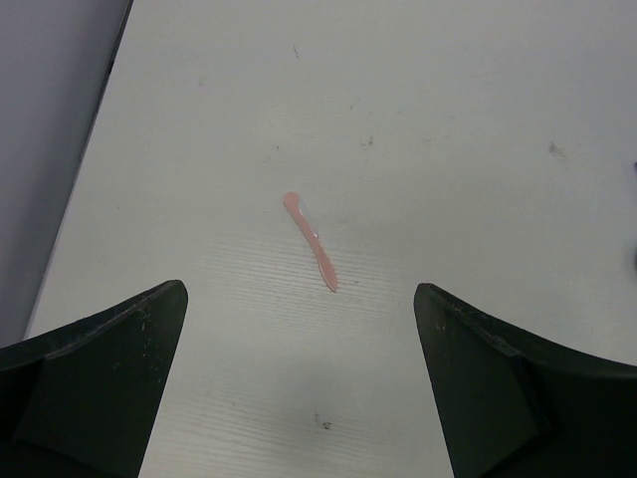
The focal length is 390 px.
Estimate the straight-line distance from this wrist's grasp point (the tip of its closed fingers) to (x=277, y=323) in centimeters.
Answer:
21.7

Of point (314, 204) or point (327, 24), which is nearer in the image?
point (314, 204)

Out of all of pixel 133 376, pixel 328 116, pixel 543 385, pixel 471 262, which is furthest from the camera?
pixel 328 116

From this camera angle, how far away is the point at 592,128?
403 mm

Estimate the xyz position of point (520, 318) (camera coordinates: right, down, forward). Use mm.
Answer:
(192, 68, 360)

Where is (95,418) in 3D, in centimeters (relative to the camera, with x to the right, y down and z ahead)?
(-5.1, 4.0, 8.9)

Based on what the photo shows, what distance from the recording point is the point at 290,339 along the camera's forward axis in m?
0.355

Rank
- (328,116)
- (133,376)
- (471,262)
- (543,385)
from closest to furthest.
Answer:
(543,385), (133,376), (471,262), (328,116)

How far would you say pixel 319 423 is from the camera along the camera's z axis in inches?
13.36

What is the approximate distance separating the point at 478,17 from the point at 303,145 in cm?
25.2

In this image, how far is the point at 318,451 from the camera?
0.334 meters

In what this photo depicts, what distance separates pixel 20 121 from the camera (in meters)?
0.369

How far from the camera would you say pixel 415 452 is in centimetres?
33.5

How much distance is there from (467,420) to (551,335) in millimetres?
316

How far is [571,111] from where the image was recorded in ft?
1.335

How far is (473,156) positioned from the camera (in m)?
0.395

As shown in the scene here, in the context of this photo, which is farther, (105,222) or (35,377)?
(105,222)

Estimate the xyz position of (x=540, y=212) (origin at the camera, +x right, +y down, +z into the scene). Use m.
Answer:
(0.224, -0.032, 0.382)

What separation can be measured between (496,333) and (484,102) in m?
0.384

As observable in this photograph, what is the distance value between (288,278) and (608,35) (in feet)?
1.454

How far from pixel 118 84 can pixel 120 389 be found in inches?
16.04

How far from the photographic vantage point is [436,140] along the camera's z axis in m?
0.398

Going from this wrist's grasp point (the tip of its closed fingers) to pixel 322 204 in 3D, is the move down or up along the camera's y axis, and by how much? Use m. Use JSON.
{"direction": "up", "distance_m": 0.057}

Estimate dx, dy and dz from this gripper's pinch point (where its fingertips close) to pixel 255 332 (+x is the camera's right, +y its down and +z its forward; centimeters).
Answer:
(-4.9, 6.2, 20.6)

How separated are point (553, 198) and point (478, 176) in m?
0.078

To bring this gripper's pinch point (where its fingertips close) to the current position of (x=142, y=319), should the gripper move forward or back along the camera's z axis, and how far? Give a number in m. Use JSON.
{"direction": "back", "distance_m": 0.037}

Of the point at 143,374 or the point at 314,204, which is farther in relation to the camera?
the point at 314,204
